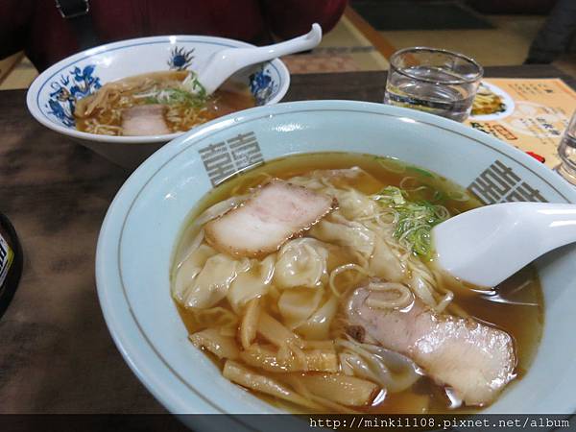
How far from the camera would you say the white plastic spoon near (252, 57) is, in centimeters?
Maybe 45.9 centimeters.
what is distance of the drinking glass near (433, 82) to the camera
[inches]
I'd say 16.9 inches.
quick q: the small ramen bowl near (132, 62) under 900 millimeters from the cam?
yes
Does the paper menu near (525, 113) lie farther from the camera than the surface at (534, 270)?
yes
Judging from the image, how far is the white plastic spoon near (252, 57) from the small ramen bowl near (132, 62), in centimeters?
Looks like 10.2 centimeters.
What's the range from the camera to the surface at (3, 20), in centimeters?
That's 54.0 centimeters.
